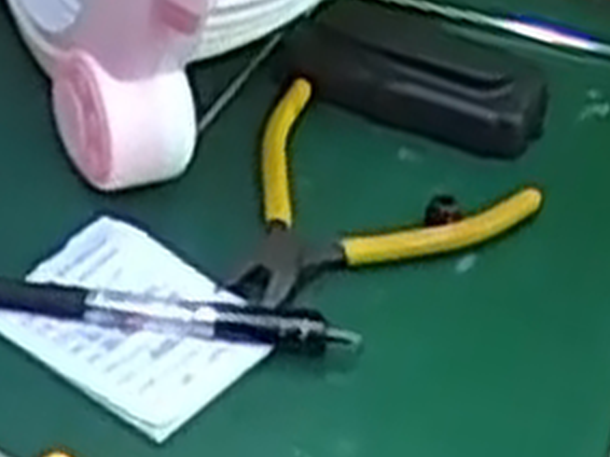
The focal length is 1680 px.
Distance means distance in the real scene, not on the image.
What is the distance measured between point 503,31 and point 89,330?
0.758 feet

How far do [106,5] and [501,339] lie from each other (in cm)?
18.1

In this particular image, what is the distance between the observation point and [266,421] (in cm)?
54.4

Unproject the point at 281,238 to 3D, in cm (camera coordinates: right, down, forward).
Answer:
(-0.8, 0.3, 60.3)

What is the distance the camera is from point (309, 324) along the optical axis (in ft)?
1.871

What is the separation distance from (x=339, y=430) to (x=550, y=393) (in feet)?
0.275

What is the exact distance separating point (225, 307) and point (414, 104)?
0.131 meters

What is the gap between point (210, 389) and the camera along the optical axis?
0.560 meters

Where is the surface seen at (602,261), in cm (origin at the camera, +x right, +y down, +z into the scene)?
(11.0, 1.2, 62.0)

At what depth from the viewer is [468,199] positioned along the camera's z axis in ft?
2.126

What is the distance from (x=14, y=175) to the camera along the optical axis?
634 millimetres

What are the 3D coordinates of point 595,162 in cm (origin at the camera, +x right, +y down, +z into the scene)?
(11.4, -2.6, 65.1)

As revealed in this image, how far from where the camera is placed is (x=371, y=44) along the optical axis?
26.26 inches

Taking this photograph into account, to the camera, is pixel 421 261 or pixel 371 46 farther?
pixel 371 46

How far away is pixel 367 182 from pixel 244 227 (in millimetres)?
65

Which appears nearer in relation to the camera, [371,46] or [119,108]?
[119,108]

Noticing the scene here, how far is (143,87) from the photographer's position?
59.6 centimetres

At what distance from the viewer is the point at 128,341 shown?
1.866ft

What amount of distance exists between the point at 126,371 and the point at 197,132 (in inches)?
3.99

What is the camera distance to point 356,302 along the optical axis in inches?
22.87
